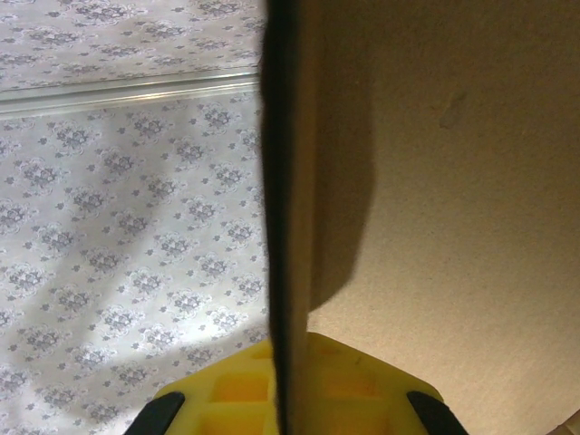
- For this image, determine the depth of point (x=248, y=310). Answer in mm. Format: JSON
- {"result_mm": 743}
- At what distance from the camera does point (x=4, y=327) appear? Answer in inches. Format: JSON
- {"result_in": 24.2}
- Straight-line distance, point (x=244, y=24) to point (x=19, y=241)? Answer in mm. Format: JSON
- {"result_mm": 530}
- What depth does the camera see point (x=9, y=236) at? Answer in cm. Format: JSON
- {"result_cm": 60.9}
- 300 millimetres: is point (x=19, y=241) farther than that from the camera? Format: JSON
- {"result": true}
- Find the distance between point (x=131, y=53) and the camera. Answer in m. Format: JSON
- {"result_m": 0.512}
